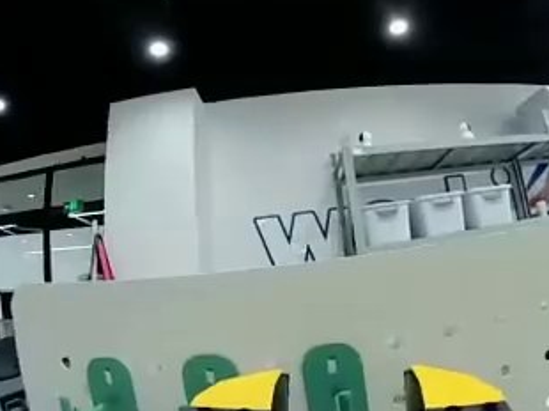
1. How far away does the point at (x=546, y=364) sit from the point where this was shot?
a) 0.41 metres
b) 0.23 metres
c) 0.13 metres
c)
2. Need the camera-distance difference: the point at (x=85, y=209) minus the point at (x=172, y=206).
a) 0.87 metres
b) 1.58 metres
a)
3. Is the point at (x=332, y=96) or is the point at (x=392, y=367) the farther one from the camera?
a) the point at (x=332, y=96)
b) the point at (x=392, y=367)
a)
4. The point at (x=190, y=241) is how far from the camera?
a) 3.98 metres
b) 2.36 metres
b)
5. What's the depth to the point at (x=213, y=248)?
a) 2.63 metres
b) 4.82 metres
a)
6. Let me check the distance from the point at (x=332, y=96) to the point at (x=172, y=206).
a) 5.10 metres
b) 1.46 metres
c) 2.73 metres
b)
